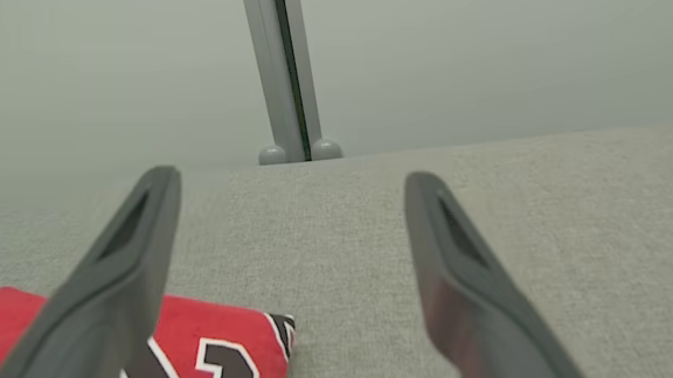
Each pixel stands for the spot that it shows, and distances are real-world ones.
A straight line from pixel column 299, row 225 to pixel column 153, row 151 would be 45.8cm long.
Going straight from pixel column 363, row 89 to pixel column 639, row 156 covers 36.9cm.
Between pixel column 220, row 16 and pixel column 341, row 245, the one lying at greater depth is pixel column 220, row 16.
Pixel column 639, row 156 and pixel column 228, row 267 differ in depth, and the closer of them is pixel column 228, row 267.
